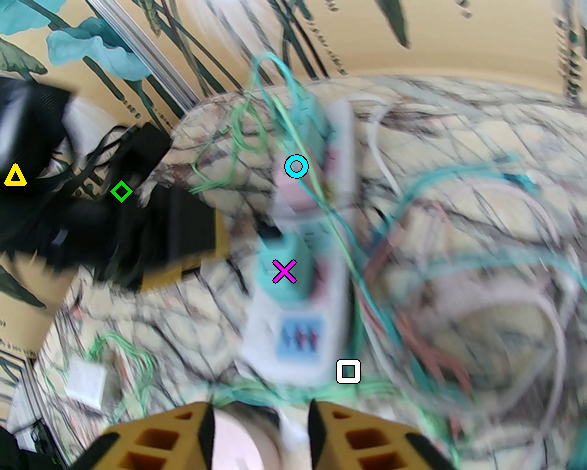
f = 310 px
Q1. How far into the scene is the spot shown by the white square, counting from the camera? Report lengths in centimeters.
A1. 20.5 cm

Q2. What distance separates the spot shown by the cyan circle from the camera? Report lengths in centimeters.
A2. 23.8 cm

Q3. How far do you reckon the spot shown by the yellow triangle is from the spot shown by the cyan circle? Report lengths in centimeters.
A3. 20.6 cm

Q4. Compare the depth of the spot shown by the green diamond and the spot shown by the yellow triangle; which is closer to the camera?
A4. the spot shown by the yellow triangle

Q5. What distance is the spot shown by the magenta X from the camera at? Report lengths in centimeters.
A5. 19.0 cm

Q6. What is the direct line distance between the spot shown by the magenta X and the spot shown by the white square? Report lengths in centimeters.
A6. 9.3 cm

